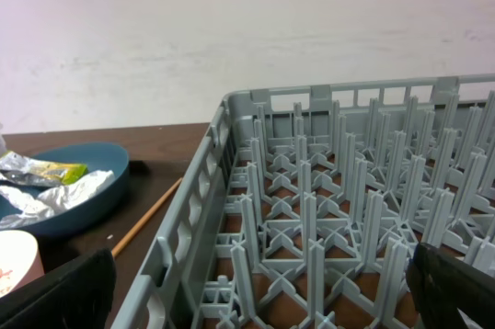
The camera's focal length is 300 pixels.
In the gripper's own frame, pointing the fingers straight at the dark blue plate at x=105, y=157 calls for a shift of 24 cm to the left and 11 cm down.
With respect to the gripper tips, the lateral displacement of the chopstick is 15 cm to the left.
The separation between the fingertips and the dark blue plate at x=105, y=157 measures 44 cm.
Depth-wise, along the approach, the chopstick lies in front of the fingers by 21 cm.
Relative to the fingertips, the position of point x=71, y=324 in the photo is lower.
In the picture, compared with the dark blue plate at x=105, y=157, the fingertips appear lower.
